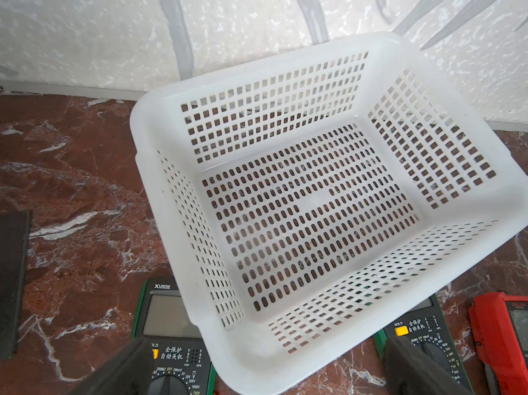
[INFO] the white perforated basket seen at [334, 186] or the green multimeter seen at [184, 376] nearest fingertips: The green multimeter
[INFO] side offset from the fingertips to the red multimeter seen at [523, 333]: 27.3 centimetres to the right
[INFO] forward gripper travel left to the red multimeter seen at [523, 333]: 11.2 centimetres
